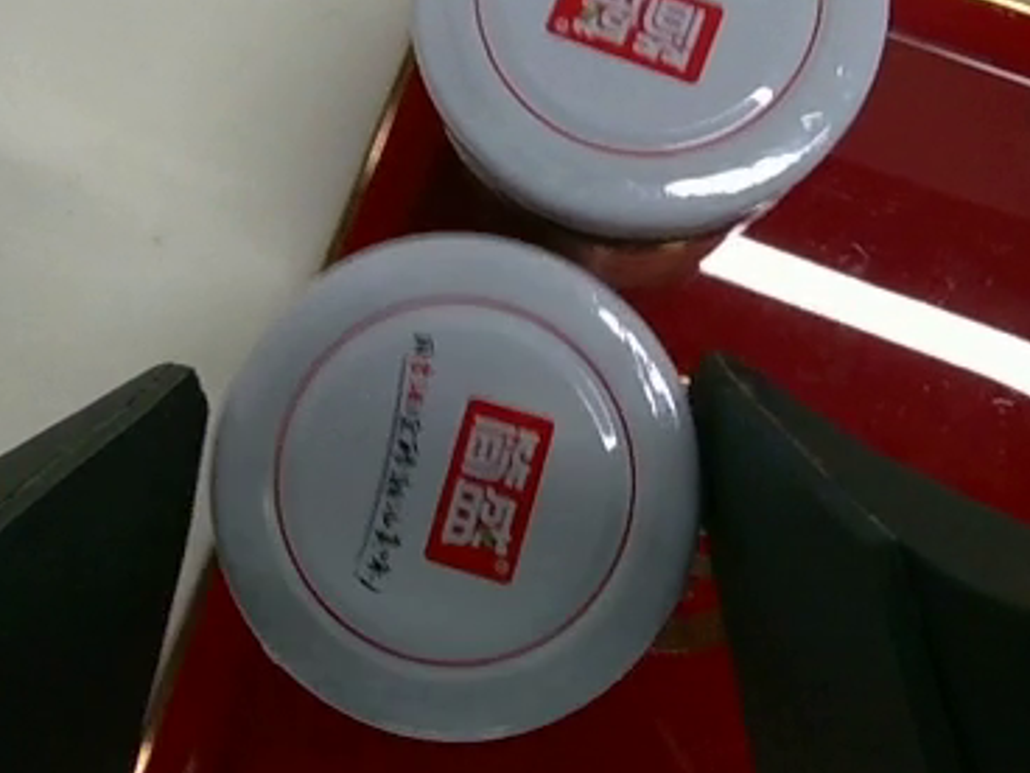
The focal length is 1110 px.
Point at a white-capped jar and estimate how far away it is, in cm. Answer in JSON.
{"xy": [454, 491], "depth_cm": 13.3}
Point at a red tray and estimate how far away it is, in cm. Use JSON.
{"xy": [1000, 287], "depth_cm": 22.7}
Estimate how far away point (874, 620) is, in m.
0.081
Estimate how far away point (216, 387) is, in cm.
23.5
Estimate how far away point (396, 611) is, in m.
0.132
